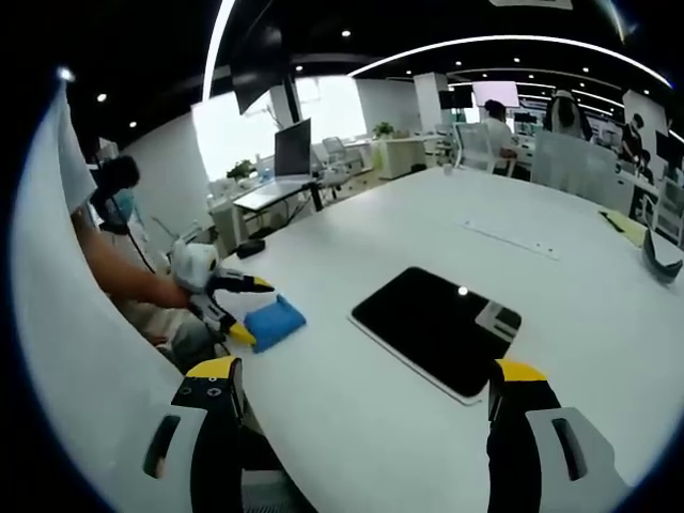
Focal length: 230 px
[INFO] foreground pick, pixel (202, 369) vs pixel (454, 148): Pixel (202, 369).
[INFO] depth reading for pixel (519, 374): 7.5 centimeters.
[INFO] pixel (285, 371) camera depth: 27.8 centimeters.
